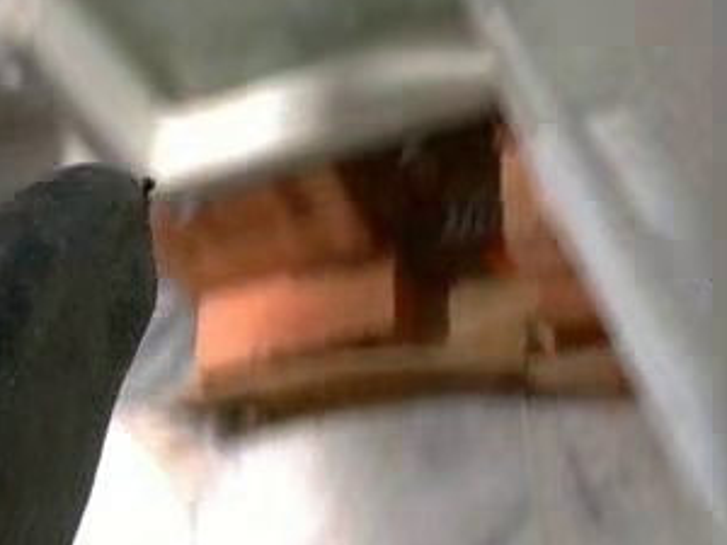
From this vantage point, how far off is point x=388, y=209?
100.5cm

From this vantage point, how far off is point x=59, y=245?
7.7cm

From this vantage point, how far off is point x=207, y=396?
97.3cm

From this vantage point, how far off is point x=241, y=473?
97.7cm

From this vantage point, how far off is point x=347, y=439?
95.4cm

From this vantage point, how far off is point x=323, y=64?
88.3cm

